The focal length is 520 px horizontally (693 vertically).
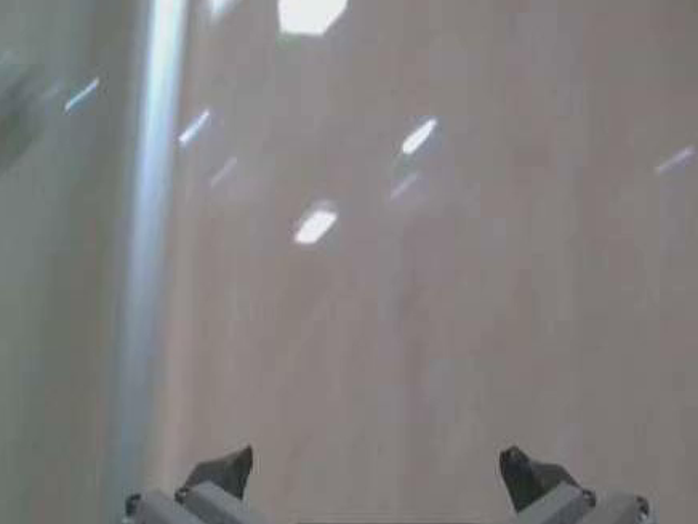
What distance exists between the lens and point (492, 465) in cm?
66.7

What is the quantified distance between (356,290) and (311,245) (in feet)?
0.25

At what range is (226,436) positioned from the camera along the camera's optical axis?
2.137 ft

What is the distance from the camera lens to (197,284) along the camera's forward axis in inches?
27.23

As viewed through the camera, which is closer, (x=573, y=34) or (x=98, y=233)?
(x=98, y=233)

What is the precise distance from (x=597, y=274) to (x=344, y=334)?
1.195 ft

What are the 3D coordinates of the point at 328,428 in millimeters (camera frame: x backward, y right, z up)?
(-662, -28, -161)

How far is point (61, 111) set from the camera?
0.65 metres

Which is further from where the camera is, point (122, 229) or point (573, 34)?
point (573, 34)

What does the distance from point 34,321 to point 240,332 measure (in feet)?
0.84

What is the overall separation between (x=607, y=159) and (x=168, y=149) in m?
0.62

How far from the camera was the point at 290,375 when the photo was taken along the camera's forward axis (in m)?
0.67

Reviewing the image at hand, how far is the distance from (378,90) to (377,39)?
0.06 meters

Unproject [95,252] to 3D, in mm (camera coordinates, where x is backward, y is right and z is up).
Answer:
(-663, -321, 8)

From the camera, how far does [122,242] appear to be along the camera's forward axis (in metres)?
0.66

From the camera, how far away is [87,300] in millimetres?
648

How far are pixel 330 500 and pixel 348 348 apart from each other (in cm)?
14.6

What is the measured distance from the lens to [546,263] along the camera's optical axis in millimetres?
731

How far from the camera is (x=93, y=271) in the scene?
657 millimetres

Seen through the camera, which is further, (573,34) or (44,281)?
(573,34)

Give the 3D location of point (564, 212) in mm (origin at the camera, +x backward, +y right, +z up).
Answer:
(-750, 307, 53)
